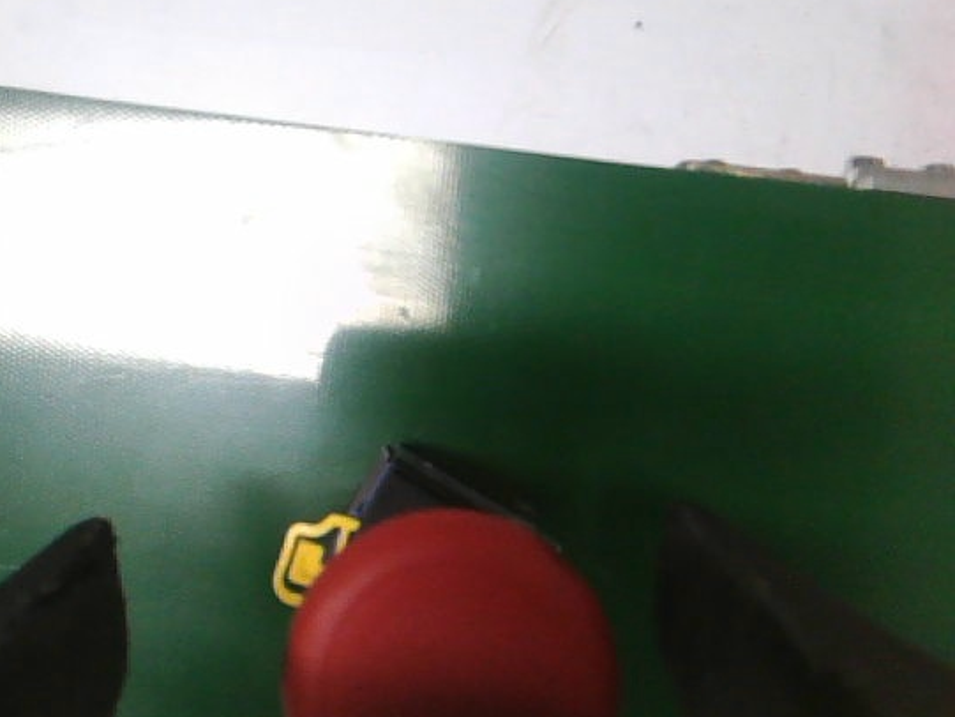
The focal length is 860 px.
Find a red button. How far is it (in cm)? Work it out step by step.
Position in the image: (451, 649)
Opposite edges: (290, 647), (611, 647)
Apparent size = 611 - 290 = 321 px
True size: about 3.8 cm
Distance = focal length * true size / apparent size = 860 * 3.8 / 321 = 10.2 cm
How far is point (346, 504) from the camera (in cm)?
17.5
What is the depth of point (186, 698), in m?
0.17
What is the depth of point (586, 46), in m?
0.25
